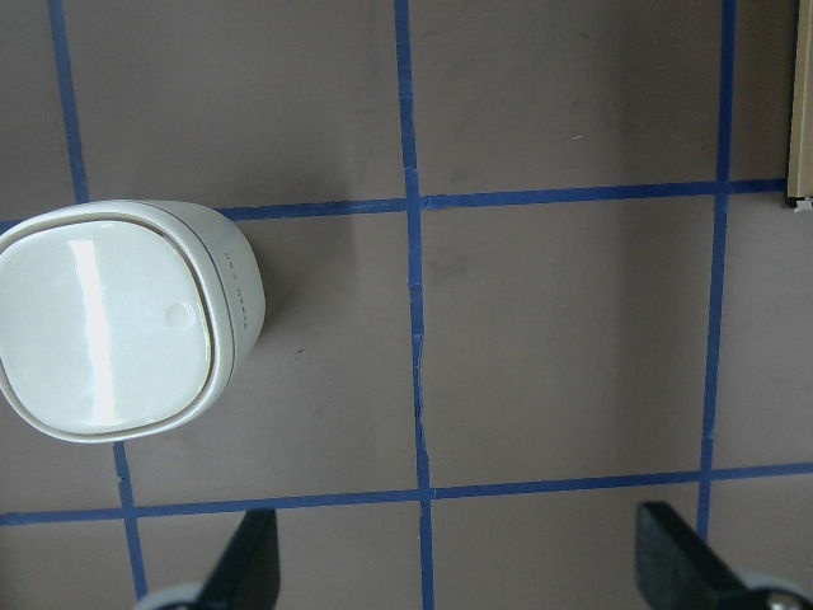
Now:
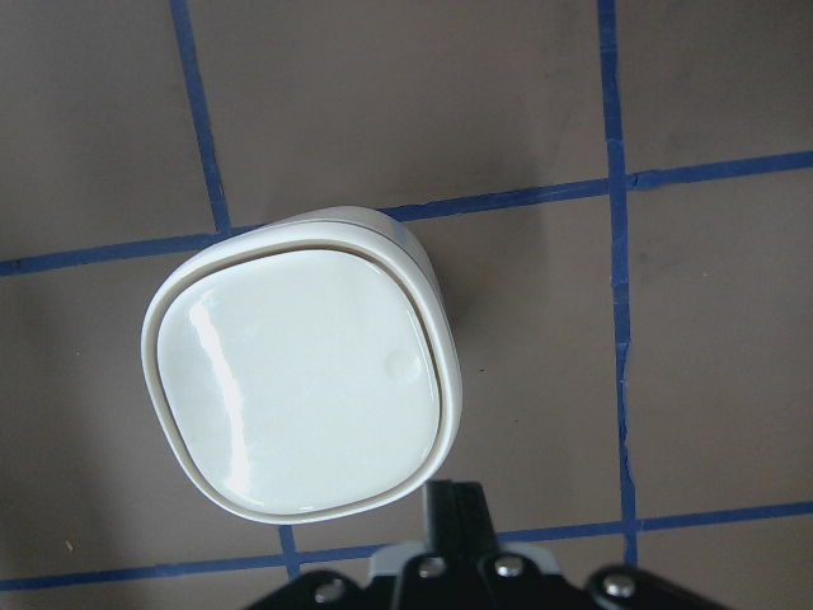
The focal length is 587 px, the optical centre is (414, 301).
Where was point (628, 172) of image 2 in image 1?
[421, 194]
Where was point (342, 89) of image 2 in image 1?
[190, 108]
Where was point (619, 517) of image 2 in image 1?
[415, 486]
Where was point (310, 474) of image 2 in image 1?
[105, 401]
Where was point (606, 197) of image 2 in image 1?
[404, 213]
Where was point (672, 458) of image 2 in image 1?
[459, 435]
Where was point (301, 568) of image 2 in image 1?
[138, 522]
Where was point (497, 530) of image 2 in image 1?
[308, 494]
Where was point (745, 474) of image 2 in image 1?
[519, 453]
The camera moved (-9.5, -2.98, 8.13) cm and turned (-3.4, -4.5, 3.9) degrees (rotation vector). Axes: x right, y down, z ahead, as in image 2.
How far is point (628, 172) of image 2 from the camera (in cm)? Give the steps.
Match in image 1: (421, 194)
Lens distortion: small
Corrected for the turn = (421, 194) rotated by (3.4, 4.5, -3.9) degrees = (459, 155)
Disparity in x = 459 − 628 = -169 px
Pixels from centre = 459 − 414 = 45 px
Depth = (focal length × move right − pixels from centre × move ahead) ÷ disparity = (587 × (-9.5) − 45 × 8.13) ÷ (-169) = (-5576.5 − 365.85) ÷ (-169) = -5942.35 ÷ (-169) = 35.2 cm
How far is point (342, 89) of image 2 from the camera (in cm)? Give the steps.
Match in image 1: (190, 108)
Lens distortion: small
Corrected for the turn = (190, 108) rotated by (3.4, 4.5, -3.9) degrees = (224, 89)
Disparity in x = 224 − 342 = -118 px
Pixels from centre = 224 − 414 = -190 px
Depth = (focal length × move right − pixels from centre × move ahead) ÷ disparity = (587 × (-9.5) − (-190) × 8.13) ÷ (-118) = (-5576.5 − (-1544.7)) ÷ (-118) = -4031.8 ÷ (-118) = 34.2 cm
